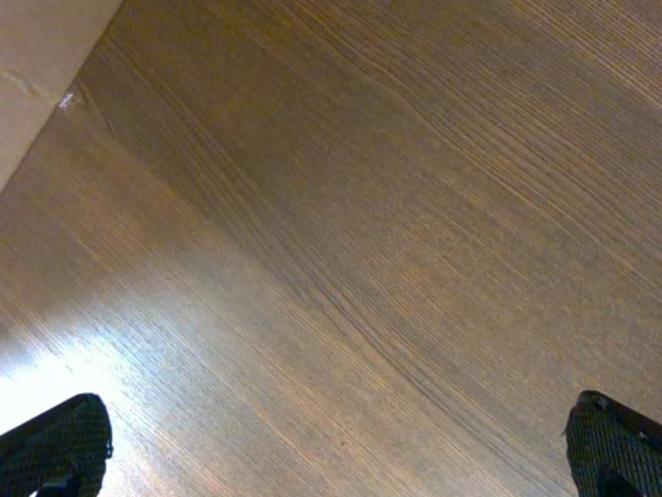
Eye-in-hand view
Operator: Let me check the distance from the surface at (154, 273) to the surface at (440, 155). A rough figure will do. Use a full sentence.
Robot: The segment joining the surface at (154, 273) and the surface at (440, 155) has a length of 10 in.
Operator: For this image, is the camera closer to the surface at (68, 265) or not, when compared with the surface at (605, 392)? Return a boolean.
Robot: false
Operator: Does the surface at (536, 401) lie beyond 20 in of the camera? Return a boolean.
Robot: false
